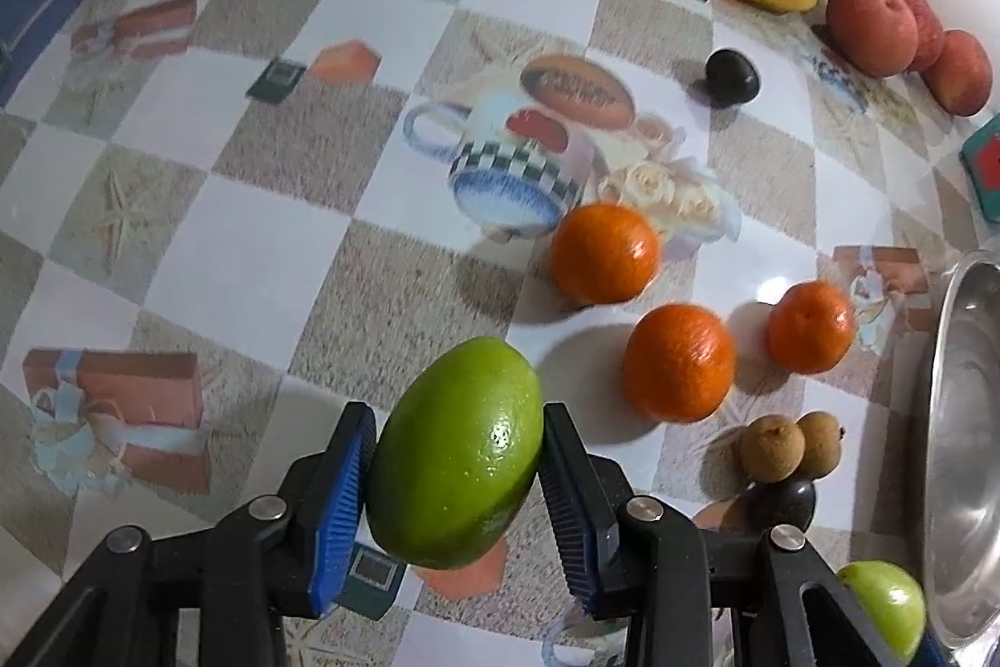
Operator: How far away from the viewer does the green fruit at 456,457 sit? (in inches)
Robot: 3.7 inches.
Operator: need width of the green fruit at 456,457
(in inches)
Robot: That'd be about 1.3 inches.
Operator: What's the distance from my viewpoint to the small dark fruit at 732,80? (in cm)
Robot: That's 19.2 centimetres.
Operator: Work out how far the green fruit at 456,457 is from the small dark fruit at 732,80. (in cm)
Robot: Straight line: 21.1 centimetres.
